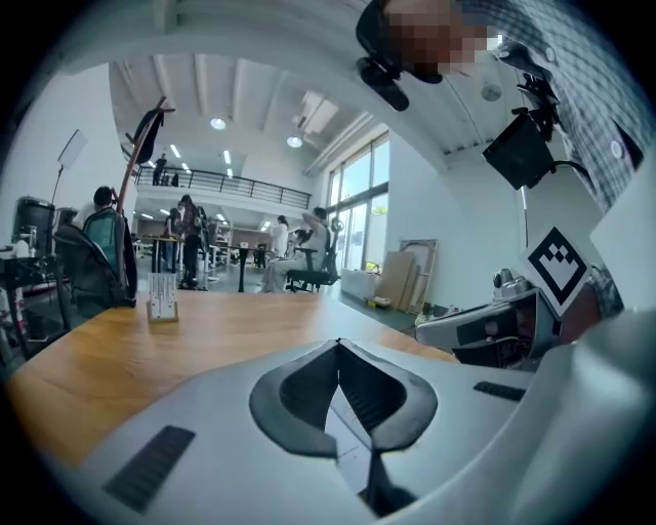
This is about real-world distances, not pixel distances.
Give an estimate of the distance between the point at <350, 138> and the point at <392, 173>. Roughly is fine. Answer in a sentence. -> It's about 2.2 metres.
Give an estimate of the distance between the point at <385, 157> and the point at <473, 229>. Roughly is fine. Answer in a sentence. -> It's about 3.0 metres.
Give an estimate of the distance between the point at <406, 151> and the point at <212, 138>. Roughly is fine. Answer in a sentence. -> It's about 6.4 metres.
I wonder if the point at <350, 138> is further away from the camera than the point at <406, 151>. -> Yep
